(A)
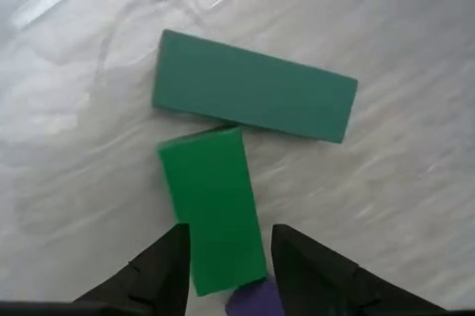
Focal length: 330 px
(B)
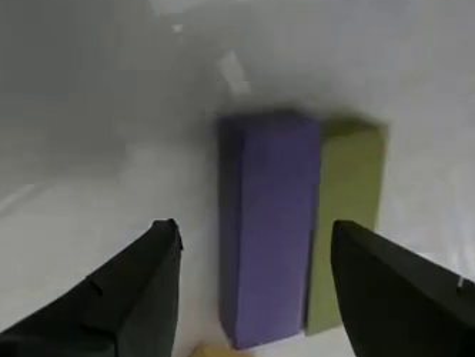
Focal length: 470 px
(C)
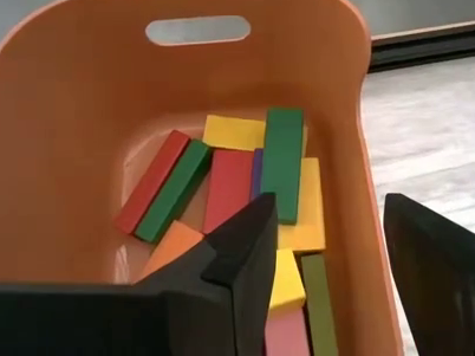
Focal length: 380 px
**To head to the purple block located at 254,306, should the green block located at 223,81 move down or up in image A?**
down

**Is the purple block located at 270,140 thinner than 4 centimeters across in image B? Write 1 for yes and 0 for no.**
1

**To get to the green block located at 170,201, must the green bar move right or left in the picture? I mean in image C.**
left

